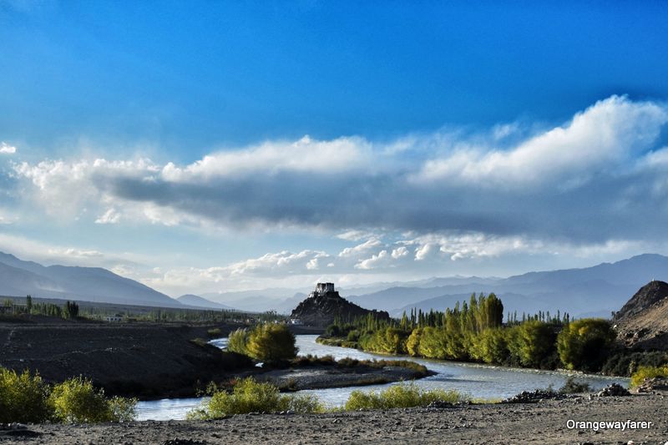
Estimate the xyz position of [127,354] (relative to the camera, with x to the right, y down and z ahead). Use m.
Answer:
(-24.58, 15.69, 70.56)

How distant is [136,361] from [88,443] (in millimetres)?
54277

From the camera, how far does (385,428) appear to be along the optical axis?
21578mm

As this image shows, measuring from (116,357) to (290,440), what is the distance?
2156 inches

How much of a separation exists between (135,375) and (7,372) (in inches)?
1484

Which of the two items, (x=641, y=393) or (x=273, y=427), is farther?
(x=641, y=393)

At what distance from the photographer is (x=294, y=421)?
24281mm

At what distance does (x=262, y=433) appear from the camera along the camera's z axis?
2091 centimetres

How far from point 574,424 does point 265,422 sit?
38.5 feet

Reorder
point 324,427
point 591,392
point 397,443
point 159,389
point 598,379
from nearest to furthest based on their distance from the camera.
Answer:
point 397,443 → point 324,427 → point 591,392 → point 159,389 → point 598,379

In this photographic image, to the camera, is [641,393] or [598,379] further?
[598,379]

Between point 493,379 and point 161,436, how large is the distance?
62.1 m

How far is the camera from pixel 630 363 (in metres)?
79.1

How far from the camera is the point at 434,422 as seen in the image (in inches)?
905

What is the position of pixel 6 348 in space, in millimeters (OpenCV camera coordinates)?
(-37260, 14334, 67438)

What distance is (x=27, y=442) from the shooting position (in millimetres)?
18453

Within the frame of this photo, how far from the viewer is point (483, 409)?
90.0 ft

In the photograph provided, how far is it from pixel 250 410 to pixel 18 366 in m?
35.7

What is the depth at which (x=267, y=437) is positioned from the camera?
19891 millimetres

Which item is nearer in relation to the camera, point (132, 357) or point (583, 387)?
point (583, 387)

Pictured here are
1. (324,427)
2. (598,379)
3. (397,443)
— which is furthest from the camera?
(598,379)

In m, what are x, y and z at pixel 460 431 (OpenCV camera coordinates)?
(4.40, 7.26, 20.64)

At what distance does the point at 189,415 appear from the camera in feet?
94.6
